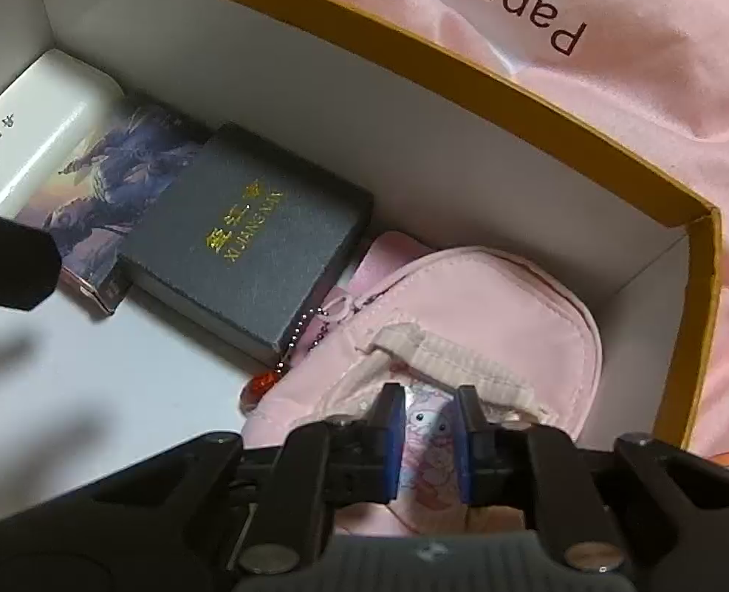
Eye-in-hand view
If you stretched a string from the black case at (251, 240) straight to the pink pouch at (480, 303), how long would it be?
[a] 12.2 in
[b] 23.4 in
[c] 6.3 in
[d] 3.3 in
d
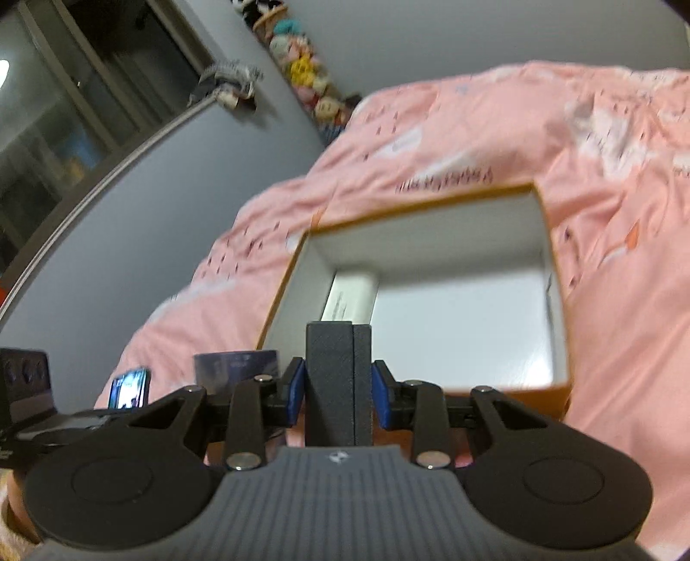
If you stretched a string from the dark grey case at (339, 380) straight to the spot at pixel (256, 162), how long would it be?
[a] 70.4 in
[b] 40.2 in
a
